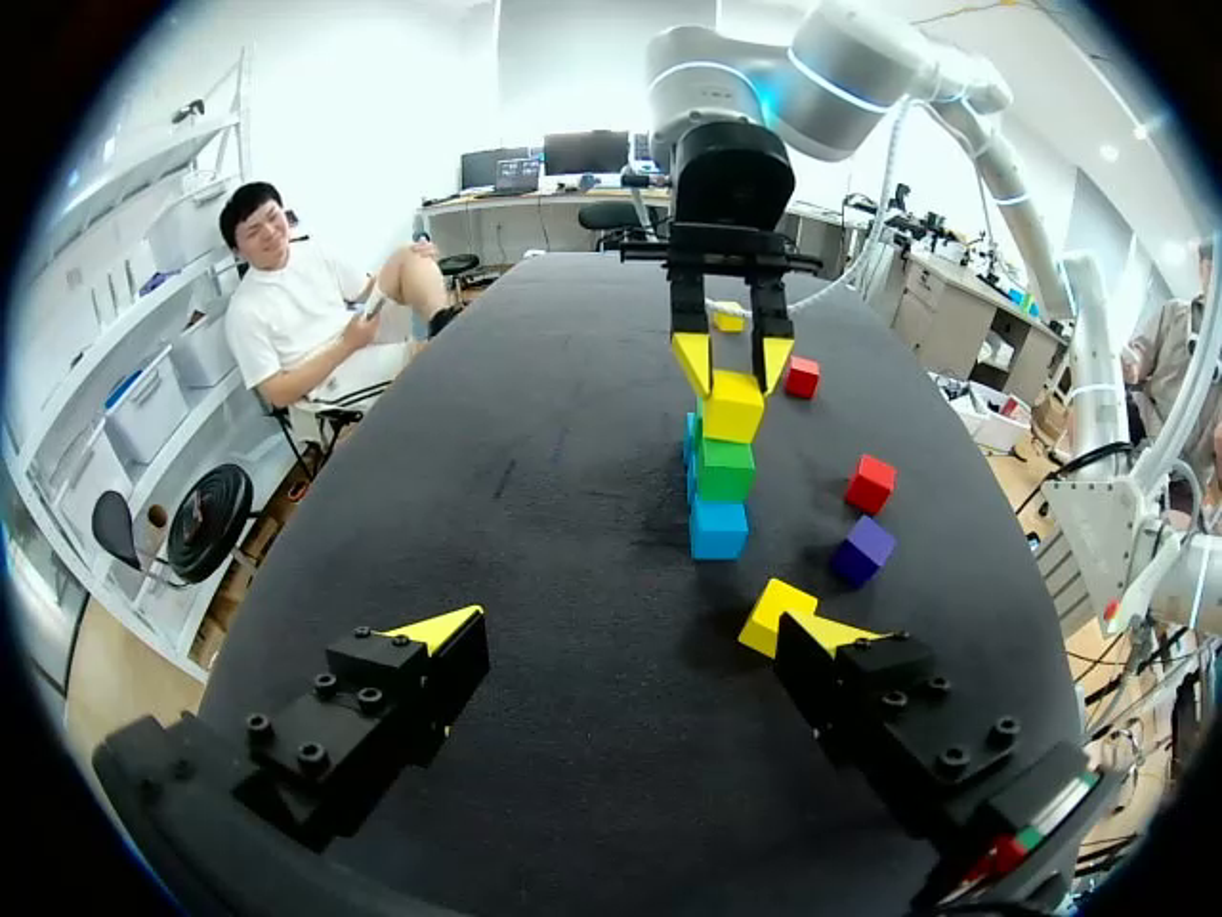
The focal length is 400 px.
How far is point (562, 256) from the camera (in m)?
0.725
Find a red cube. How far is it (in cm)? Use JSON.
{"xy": [871, 486], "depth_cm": 26.4}
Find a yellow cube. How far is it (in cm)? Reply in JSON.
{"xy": [736, 402], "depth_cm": 21.8}
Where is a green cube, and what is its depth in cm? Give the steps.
Location: (722, 463)
Edges: (725, 442), (725, 501)
Apparent size = 501 - 442 = 59 px
Real size ≈ 3.5 cm
Distance from the camera = focal length · real size / apparent size = 400 · 3.5 / 59 = 23.7 cm
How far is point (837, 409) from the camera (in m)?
0.375
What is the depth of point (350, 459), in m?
0.300
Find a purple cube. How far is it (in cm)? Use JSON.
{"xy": [860, 558], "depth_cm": 22.0}
